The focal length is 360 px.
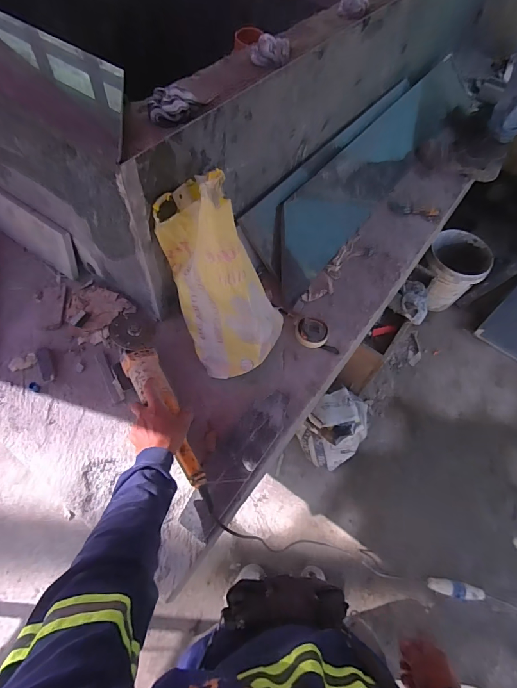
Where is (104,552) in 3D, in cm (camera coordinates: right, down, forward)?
(-18.5, 25.0, 43.3)

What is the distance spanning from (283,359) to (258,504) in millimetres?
784

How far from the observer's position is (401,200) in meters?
1.200

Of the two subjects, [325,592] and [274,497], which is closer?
[325,592]

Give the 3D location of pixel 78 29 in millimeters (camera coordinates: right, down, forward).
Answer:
(-809, -1414, 1622)

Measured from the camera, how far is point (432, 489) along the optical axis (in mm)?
1480

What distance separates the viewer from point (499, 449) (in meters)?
1.569

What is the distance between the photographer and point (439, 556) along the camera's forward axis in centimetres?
135.9

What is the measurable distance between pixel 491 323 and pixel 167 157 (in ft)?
6.019

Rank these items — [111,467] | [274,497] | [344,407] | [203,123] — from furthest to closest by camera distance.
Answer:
1. [274,497]
2. [344,407]
3. [111,467]
4. [203,123]

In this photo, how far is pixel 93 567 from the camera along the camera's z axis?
16.23 inches

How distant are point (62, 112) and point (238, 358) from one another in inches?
20.16

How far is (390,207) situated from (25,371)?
113.8 centimetres

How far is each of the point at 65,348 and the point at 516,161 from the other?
7.169ft

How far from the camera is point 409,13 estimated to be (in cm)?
110.7

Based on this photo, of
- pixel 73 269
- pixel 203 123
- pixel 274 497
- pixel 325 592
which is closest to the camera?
pixel 325 592

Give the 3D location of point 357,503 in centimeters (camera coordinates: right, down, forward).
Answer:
(39.0, 62.8, 142.2)

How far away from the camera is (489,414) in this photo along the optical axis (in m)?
1.623

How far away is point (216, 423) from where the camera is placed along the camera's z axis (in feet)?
2.536

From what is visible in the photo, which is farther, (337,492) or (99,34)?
(99,34)

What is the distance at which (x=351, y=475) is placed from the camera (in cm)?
146.2

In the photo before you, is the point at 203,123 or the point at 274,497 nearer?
the point at 203,123

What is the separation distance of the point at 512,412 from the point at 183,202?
170.3 cm
